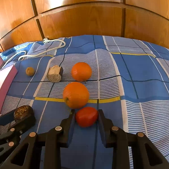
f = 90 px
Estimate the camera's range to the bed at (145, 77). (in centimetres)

Around 15.9 centimetres.

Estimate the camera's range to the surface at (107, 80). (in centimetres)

Around 15.9 centimetres.

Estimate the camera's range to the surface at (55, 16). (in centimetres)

Around 28.6 centimetres.

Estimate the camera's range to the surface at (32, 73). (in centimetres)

Around 20.5 centimetres.

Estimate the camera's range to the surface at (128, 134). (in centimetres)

Around 6.7 centimetres.

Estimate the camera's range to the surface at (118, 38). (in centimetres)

Around 30.0 centimetres.

